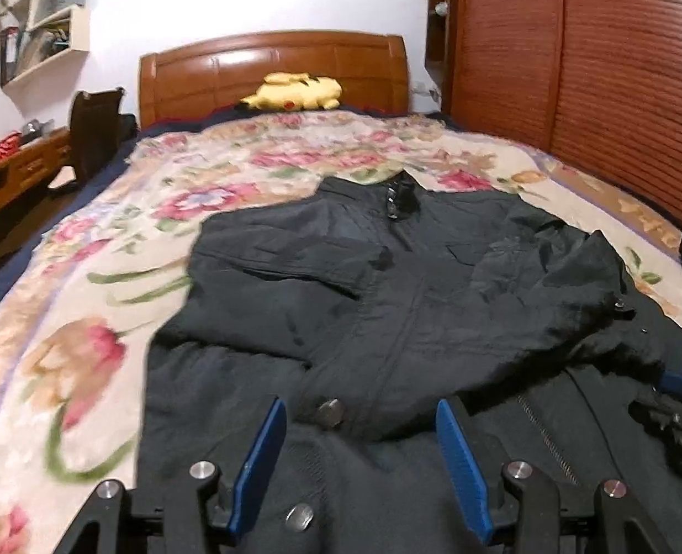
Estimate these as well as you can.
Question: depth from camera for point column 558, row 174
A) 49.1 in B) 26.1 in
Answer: B)

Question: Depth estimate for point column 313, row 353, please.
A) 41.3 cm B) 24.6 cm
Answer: B)

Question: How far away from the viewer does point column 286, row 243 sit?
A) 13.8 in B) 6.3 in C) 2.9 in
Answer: A)

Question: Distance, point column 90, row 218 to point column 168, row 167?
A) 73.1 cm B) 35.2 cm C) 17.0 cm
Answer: B)

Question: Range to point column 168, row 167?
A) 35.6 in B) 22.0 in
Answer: A)

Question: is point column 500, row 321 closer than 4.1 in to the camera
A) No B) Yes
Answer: A)

